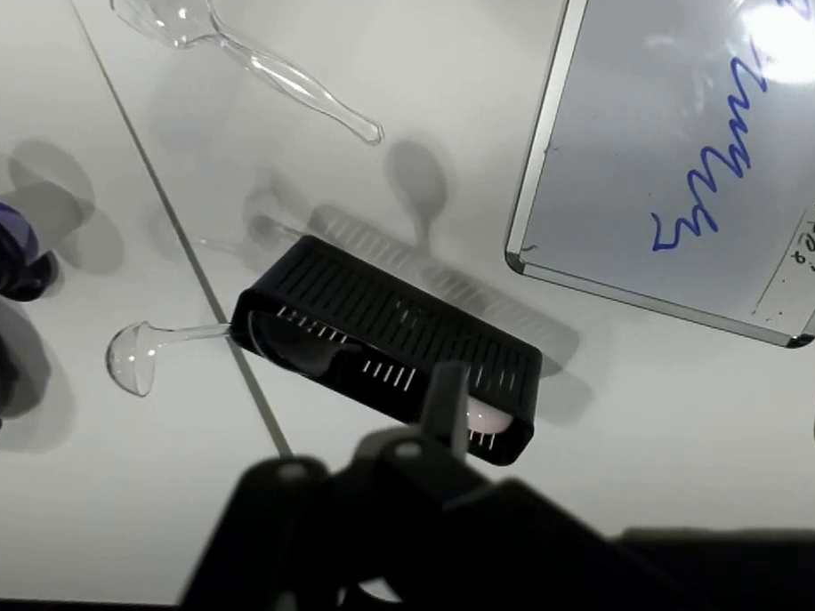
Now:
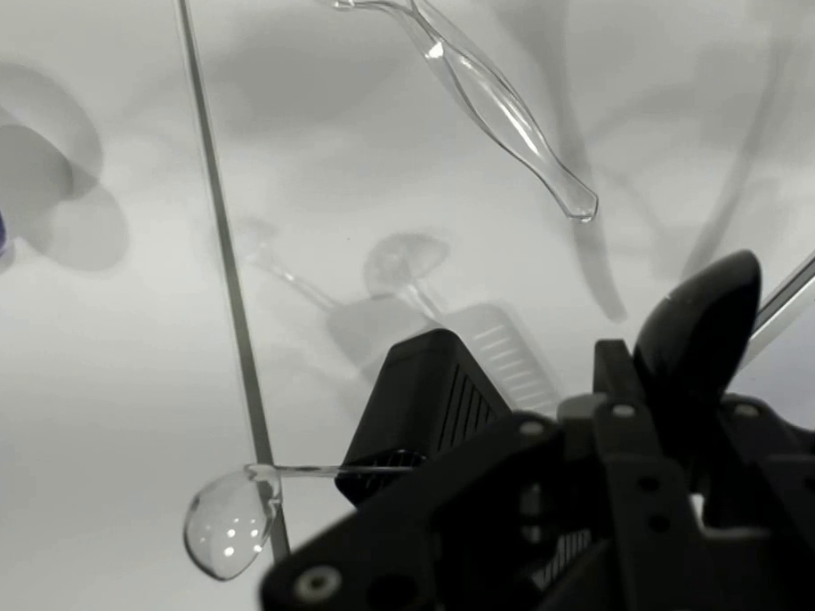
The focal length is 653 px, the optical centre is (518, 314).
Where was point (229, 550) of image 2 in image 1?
[154, 368]
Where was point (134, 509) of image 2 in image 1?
[188, 467]
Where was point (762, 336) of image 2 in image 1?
[531, 194]
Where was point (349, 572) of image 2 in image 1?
on the gripper
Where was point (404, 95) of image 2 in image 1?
[243, 90]
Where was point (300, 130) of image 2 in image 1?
[194, 133]
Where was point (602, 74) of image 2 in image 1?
[348, 38]
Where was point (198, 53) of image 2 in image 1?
[125, 102]
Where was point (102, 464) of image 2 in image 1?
[157, 432]
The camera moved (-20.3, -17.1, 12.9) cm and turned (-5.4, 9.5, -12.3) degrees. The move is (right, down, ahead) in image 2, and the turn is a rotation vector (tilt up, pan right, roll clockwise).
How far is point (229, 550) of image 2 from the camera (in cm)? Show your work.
Same point in image 1: (154, 368)
Lens distortion: small
Corrected for the turn = (154, 368) rotated by (5.4, -9.5, 12.3) degrees = (-1, 209)
Shift in y = 209 − 550 = -341 px
Pixels from centre = 209 − 314 = -105 px
Depth = (focal length × move down − pixels from centre × move ahead) ÷ shift = (653 × (-17.1) − (-105) × 12.9) ÷ (-341) = (-11166.3 − (-1354.5)) ÷ (-341) = -9811.8 ÷ (-341) = 28.8 cm
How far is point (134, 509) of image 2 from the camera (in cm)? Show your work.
Same point in image 1: (188, 467)
Lens distortion: small
Corrected for the turn = (188, 467) rotated by (5.4, -9.5, 12.3) degrees = (23, 324)
Shift in y = 324 − 509 = -185 px
Pixels from centre = 324 − 314 = 10 px
Depth = (focal length × move down − pixels from centre × move ahead) ÷ shift = (653 × (-17.1) − 10 × 12.9) ÷ (-185) = (-11166.3 − 129) ÷ (-185) = -11295.3 ÷ (-185) = 61.1 cm
